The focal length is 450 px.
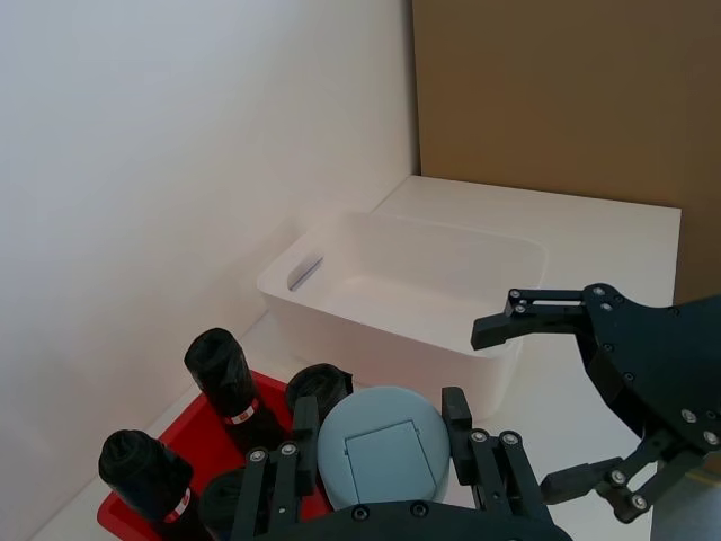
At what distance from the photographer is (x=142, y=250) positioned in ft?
1.512

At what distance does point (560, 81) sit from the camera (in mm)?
759

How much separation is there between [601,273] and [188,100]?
0.594m

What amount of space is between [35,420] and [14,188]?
0.209m

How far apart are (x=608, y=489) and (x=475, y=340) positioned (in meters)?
0.087

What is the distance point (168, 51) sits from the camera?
44.4 centimetres

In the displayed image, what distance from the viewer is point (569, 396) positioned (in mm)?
484

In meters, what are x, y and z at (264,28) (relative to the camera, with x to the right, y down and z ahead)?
(-0.122, -0.293, 0.548)

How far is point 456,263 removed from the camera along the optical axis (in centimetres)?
57.8

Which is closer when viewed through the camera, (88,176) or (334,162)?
(88,176)

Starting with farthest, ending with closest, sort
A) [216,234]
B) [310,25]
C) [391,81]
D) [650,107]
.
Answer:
[391,81] > [650,107] > [310,25] > [216,234]

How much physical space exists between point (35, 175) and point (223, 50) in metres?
0.246

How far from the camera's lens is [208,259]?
54.3 cm

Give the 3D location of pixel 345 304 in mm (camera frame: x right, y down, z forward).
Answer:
(-25, 58, 638)

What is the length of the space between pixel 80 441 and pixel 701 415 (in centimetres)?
50.9

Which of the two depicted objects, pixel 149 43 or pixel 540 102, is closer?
pixel 149 43

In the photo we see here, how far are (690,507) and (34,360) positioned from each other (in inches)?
49.03

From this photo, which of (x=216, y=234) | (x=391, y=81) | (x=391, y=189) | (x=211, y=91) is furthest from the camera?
(x=391, y=189)

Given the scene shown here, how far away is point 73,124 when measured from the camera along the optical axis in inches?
14.98

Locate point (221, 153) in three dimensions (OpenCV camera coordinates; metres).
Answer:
(-0.168, -0.132, 0.527)

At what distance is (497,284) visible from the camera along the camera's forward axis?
1.860 ft

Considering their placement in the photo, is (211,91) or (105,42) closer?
(105,42)

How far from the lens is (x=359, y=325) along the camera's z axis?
44.0cm
